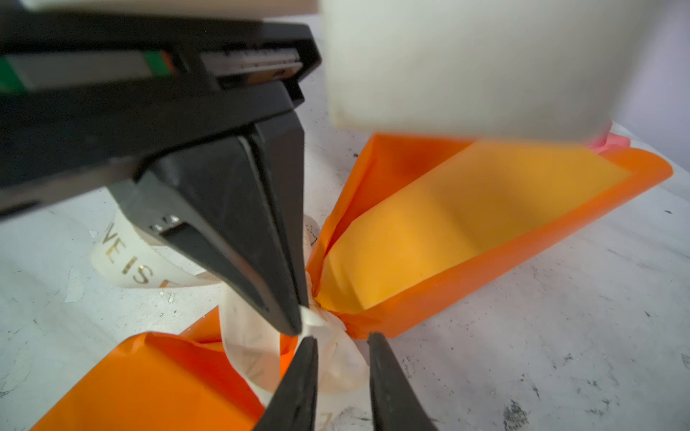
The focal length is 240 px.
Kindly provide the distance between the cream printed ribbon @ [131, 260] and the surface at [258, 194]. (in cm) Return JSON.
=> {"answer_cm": 8.3}
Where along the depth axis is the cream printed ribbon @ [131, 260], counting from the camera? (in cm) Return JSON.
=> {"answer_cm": 11.0}
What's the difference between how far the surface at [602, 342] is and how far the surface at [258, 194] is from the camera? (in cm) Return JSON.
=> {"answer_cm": 13.8}
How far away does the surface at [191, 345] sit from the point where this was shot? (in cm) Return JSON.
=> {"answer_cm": 12.7}
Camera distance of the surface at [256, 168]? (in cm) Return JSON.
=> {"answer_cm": 7.2}
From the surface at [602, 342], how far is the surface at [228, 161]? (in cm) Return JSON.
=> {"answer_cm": 32.1}
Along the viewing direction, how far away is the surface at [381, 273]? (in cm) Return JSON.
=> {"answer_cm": 13.5}
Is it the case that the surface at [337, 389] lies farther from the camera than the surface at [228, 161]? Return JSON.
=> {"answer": true}
